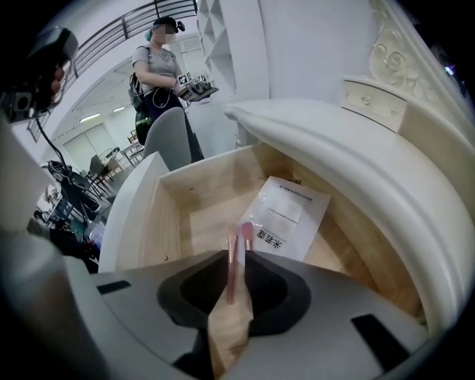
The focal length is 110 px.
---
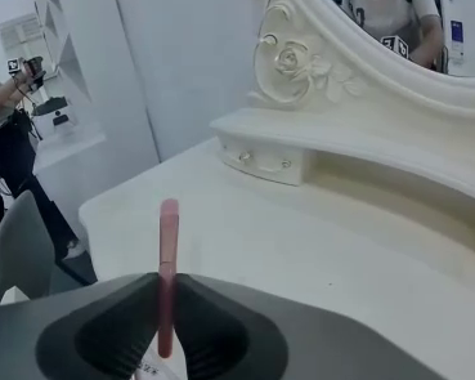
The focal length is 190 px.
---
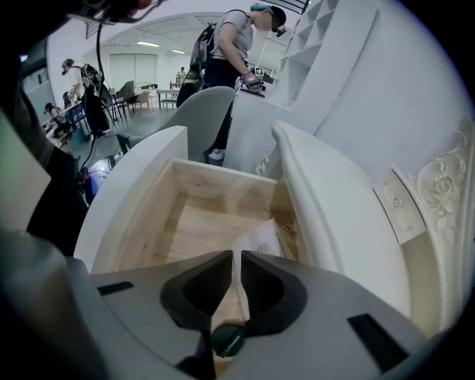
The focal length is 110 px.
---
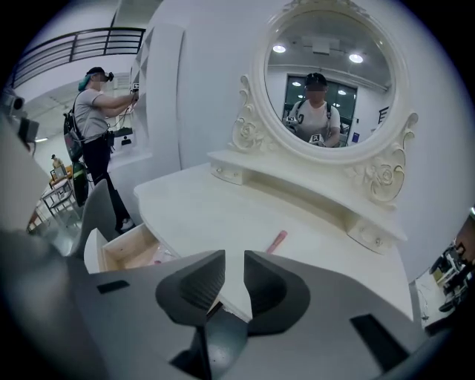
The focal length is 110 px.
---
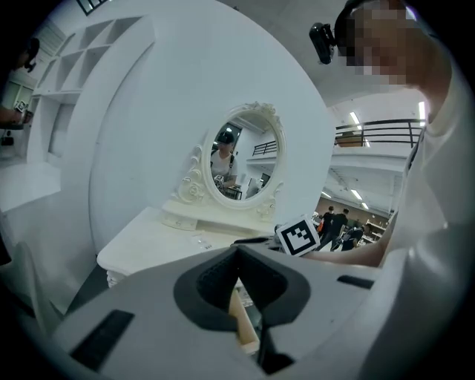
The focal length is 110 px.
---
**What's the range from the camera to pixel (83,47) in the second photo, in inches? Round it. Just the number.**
20

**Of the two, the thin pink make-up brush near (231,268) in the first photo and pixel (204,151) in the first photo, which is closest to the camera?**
thin pink make-up brush near (231,268) in the first photo

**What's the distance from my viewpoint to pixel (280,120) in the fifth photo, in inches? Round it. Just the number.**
28

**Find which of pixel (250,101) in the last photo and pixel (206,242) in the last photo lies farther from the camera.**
pixel (250,101) in the last photo

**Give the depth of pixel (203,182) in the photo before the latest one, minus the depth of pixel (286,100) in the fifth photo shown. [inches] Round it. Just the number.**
-11

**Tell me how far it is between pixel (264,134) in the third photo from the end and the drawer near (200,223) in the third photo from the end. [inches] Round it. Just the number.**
31

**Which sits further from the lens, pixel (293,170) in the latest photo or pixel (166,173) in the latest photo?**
pixel (293,170) in the latest photo

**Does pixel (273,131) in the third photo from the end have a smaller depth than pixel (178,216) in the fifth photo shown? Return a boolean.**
True

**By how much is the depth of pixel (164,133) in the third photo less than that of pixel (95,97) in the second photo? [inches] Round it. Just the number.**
18

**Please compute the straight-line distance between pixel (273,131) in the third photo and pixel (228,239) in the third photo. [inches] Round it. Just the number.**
9

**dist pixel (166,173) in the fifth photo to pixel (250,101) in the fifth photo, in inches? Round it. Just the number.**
28

